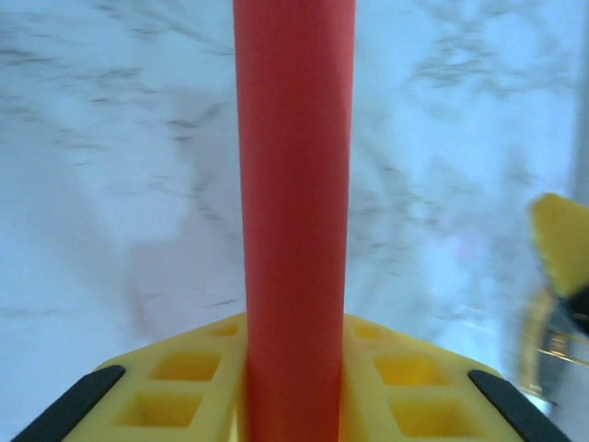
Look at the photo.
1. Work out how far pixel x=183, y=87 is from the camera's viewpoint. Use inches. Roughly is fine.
7 in
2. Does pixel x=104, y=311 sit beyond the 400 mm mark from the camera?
no
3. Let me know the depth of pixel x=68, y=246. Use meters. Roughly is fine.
0.15 m
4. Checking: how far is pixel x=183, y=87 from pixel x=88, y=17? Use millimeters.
43 mm
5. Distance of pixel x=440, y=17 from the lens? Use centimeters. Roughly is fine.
28 cm
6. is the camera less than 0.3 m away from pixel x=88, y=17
yes
